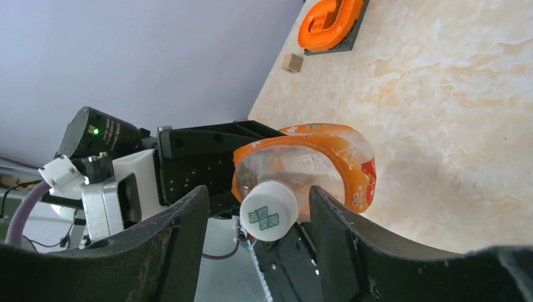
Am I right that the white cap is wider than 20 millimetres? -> yes
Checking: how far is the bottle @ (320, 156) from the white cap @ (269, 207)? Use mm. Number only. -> 57
